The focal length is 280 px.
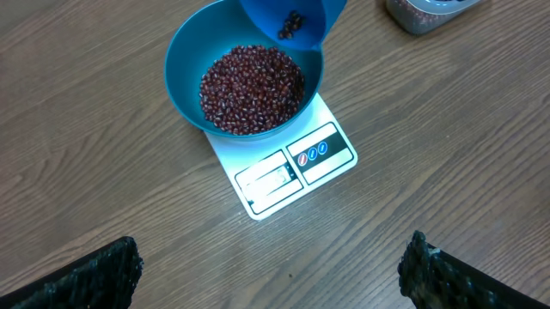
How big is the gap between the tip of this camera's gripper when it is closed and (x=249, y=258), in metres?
0.26

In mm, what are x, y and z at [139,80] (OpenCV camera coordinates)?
(-201, -111, 407)

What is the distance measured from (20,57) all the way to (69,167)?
212mm

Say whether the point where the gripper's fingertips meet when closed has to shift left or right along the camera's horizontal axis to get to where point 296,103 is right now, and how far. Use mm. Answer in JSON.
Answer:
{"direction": "right", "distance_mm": 24}

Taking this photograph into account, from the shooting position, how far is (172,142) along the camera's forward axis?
1.242ft

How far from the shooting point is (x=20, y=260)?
34.7 centimetres

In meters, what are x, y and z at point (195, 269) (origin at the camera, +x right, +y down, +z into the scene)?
(-0.097, 0.136, 0.333)

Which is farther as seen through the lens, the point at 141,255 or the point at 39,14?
the point at 39,14

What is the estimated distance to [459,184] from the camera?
344mm

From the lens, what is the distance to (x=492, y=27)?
399 mm

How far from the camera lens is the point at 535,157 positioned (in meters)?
0.35

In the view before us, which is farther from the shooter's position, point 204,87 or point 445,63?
point 445,63

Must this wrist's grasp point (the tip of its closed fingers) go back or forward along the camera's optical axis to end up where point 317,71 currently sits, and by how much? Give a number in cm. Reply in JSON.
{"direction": "forward", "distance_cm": 19.9}

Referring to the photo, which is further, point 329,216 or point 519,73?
point 519,73

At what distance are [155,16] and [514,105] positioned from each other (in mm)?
533

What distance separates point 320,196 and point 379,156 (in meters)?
0.09

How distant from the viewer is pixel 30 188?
1.219 ft

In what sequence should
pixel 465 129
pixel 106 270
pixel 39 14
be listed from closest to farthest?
pixel 106 270 → pixel 465 129 → pixel 39 14

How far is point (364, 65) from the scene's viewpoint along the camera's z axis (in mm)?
393

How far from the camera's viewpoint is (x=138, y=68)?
0.41 meters

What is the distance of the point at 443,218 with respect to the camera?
1.097 ft

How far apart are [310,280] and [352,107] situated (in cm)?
22.6

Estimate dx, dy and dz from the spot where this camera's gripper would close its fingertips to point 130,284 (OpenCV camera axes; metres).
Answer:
(-0.047, 0.008, -0.005)

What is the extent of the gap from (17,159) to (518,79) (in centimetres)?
69.8

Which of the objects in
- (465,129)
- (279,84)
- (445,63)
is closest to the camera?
(279,84)

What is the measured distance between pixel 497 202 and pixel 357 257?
18.5 cm

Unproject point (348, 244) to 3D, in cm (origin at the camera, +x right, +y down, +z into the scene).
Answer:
(8.6, 10.6, 33.2)
